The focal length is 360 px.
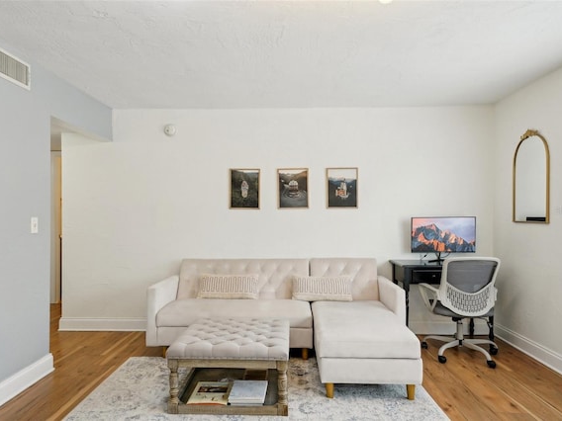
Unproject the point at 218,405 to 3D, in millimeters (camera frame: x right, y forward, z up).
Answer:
(-405, 2305, -1259)

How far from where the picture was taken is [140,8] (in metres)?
2.10

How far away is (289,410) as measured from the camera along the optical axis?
234 cm

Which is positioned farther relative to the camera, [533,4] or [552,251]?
[552,251]

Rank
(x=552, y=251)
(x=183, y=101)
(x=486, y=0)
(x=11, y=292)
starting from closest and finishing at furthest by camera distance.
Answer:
(x=486, y=0), (x=11, y=292), (x=552, y=251), (x=183, y=101)

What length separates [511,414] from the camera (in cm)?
234

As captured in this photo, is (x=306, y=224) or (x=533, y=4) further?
(x=306, y=224)

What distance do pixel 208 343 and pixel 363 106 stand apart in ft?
9.79

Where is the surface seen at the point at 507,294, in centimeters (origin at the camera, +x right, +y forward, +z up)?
(234, 376, -87)

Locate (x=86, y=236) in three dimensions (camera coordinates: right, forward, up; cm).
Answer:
(-223, 408, -30)

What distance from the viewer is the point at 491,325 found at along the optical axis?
3.47 metres

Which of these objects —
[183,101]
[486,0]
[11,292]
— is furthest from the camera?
[183,101]

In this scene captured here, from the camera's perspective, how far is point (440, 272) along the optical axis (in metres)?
3.56

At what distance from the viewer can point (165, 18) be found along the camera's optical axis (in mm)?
2205

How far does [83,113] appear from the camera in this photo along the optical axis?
3502 mm

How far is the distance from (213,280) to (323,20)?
2.57m

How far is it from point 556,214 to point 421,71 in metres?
1.65

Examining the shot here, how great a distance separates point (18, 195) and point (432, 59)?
3.32 m

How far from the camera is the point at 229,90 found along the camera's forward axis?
349 centimetres

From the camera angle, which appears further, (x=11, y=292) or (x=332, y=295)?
(x=332, y=295)

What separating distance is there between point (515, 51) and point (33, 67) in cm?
372

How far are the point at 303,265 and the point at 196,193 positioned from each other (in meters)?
1.46

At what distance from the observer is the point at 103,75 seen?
10.2ft
